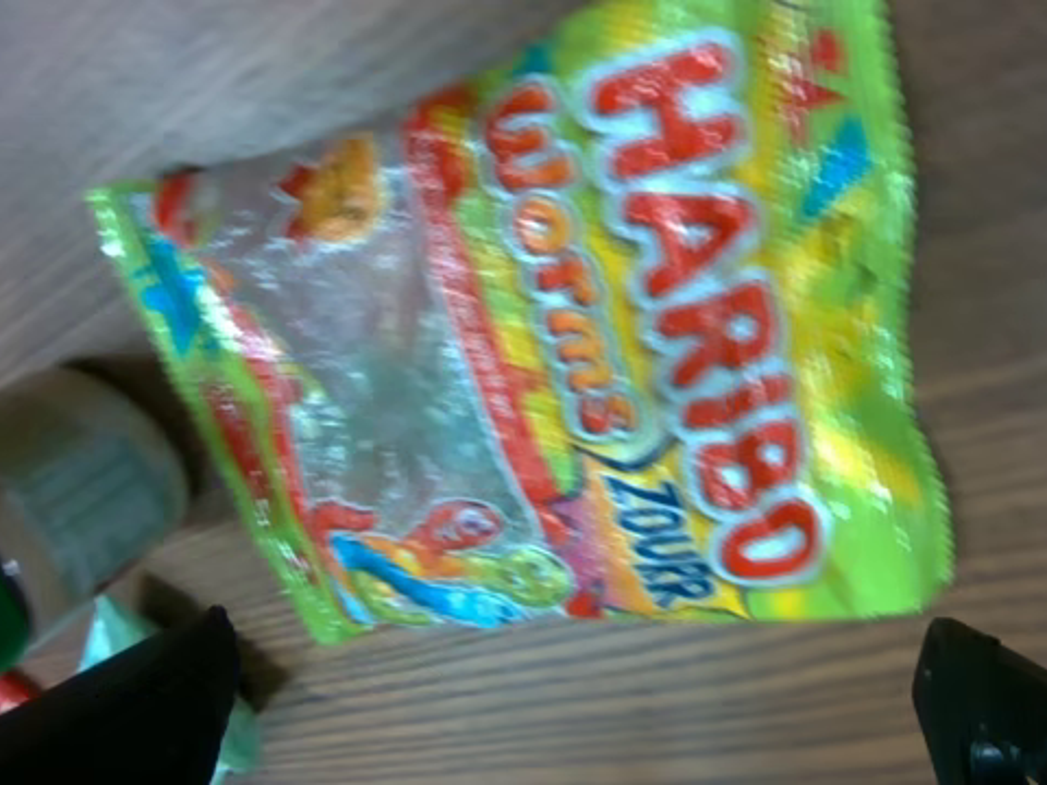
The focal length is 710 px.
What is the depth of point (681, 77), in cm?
11.4
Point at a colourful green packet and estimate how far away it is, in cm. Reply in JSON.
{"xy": [526, 317], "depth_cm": 13.4}
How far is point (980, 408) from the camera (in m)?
0.147
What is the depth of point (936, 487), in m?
0.154
